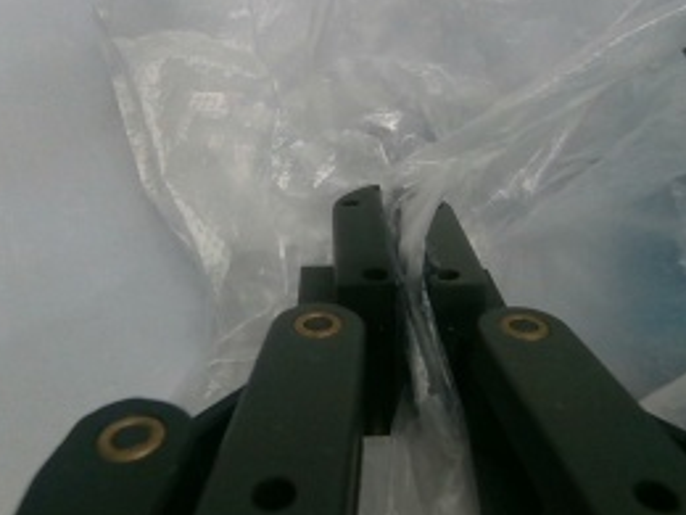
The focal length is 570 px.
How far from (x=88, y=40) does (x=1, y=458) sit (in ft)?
0.266

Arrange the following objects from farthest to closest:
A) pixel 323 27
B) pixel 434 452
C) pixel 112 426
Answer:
pixel 323 27
pixel 434 452
pixel 112 426

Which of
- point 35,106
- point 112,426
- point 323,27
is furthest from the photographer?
point 323,27

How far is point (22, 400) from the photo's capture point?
93 mm

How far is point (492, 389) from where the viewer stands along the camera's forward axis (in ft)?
0.233

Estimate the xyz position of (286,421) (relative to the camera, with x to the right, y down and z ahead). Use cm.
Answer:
(-0.6, 1.8, 6.2)

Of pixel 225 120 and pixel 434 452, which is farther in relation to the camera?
pixel 225 120

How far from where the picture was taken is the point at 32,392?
0.309ft

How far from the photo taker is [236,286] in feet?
0.320

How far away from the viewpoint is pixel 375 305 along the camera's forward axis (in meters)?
0.084

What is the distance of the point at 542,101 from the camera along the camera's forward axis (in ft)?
0.444

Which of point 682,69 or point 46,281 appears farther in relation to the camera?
point 682,69

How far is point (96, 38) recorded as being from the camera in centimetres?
11.5

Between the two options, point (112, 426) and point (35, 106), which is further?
point (35, 106)

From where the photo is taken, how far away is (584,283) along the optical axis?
0.375 feet

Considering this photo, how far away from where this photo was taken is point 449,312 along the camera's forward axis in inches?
3.27

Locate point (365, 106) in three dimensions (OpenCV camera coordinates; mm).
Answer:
(5, -33, 127)

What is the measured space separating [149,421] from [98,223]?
5.7 cm

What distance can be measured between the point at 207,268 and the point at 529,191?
0.230ft

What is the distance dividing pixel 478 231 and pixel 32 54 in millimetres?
98

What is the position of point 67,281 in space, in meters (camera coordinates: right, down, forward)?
(-0.049, 0.004, 0.101)

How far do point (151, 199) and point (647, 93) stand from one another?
0.399 feet

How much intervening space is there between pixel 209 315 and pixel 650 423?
0.065 m
